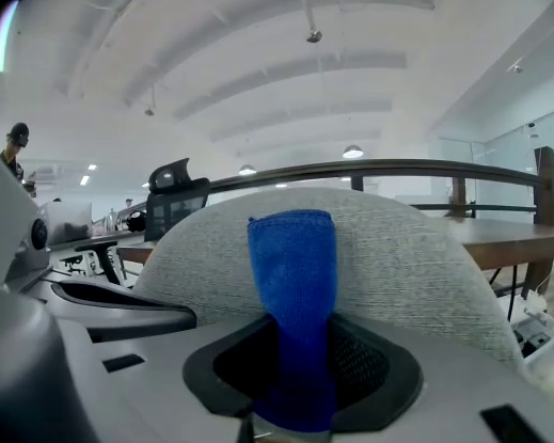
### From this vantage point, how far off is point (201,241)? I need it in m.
0.13

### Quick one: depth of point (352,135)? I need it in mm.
4201

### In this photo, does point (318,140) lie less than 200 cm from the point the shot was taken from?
no

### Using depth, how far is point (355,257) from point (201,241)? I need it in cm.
12

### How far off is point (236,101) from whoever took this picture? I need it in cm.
340

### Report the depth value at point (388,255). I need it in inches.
3

